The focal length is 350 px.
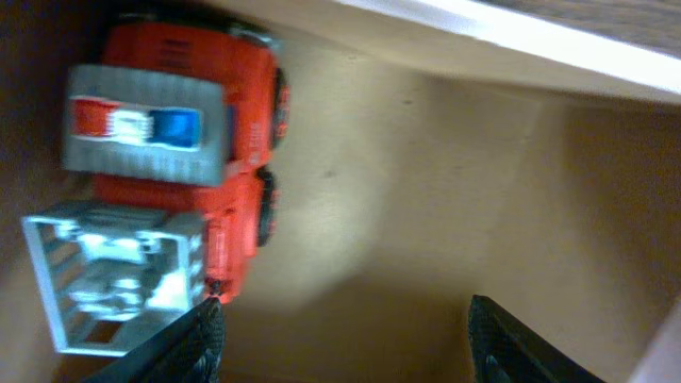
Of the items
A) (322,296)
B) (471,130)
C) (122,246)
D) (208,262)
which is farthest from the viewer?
(322,296)

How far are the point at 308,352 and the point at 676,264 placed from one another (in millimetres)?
167

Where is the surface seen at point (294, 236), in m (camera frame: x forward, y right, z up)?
(0.175, -0.022, -0.024)

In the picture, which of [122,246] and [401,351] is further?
[401,351]

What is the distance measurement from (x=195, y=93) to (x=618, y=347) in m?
0.143

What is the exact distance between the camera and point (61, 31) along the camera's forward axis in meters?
0.100

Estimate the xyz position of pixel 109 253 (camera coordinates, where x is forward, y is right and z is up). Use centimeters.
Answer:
(8.6, -5.8, -1.6)

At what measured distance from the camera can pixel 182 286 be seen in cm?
9.6

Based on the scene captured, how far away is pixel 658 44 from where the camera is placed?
162mm

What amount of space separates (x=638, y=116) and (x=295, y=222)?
0.139 meters

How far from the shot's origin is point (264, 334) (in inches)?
7.51

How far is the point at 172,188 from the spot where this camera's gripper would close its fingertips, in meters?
0.057

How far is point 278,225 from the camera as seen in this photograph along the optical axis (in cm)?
17.3

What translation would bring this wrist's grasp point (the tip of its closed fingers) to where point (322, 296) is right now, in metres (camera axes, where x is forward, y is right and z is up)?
(0.091, -0.008, -0.022)

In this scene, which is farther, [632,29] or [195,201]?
[632,29]

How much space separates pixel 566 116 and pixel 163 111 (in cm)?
15.2

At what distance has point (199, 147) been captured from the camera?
3.59 inches

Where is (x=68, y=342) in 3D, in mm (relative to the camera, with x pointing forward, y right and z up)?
(97, -76, -43)

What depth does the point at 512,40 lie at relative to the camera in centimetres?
6.9

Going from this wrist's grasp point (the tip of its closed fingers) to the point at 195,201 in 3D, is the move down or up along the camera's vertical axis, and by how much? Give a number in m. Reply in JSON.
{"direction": "up", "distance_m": 0.032}

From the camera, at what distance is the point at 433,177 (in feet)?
0.559

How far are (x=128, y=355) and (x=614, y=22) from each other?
22.0cm

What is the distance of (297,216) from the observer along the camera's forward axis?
17.2cm

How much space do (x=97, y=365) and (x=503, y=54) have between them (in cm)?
19.3

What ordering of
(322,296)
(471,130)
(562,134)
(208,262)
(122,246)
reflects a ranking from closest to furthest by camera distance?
(122,246)
(208,262)
(562,134)
(471,130)
(322,296)

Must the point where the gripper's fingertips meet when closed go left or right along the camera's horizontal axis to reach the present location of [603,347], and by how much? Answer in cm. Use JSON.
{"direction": "right", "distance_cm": 8.4}

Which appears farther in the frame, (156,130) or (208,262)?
(208,262)
